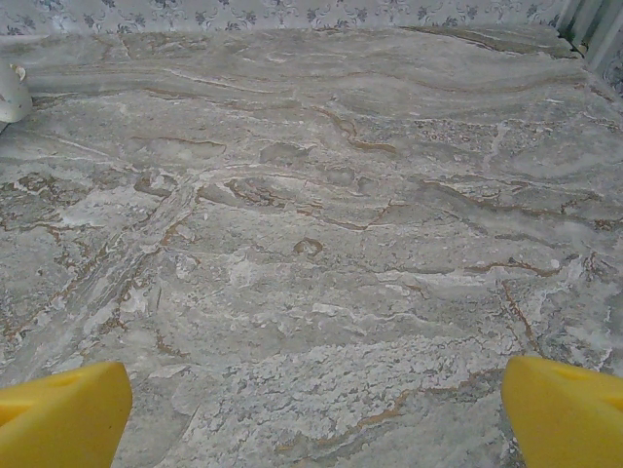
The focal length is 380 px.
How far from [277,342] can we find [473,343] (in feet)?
0.278

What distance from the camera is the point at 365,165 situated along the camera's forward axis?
0.238 meters

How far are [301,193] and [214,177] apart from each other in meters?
0.055

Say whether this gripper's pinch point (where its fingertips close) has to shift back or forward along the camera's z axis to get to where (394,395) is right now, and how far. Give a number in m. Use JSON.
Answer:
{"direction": "forward", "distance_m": 0.057}

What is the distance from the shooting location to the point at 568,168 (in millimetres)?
234

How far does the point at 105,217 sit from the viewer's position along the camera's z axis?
0.697ft

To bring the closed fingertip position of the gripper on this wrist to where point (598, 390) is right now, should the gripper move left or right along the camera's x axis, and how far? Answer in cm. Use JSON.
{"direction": "right", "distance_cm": 5.3}

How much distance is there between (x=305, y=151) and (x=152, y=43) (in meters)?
0.215

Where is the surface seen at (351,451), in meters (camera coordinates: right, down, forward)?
(0.014, 0.079, 0.138)

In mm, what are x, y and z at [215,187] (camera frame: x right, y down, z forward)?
(-58, -28, 227)

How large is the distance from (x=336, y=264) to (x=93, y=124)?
208 mm

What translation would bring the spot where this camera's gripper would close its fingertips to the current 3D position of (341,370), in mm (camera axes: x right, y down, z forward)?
(11, 21, 64)

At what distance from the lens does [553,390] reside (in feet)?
0.247

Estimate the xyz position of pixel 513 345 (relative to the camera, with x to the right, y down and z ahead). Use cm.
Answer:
(8.6, 4.8, 16.2)

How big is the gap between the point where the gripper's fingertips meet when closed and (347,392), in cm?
6.6

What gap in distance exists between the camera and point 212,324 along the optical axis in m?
0.171

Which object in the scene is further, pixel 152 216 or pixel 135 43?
pixel 135 43

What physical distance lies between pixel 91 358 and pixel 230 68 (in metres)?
0.248

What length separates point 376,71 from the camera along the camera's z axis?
31.1cm

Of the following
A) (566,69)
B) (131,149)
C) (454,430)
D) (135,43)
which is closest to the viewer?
(454,430)

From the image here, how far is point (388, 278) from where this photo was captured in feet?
0.607

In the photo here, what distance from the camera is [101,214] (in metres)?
0.215

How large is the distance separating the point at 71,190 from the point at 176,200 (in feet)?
0.219

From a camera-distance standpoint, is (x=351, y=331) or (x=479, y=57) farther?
(x=479, y=57)

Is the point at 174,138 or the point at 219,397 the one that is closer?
the point at 219,397

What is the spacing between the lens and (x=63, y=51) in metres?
0.343

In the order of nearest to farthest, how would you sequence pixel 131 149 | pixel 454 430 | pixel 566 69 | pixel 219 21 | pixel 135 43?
1. pixel 454 430
2. pixel 131 149
3. pixel 566 69
4. pixel 135 43
5. pixel 219 21
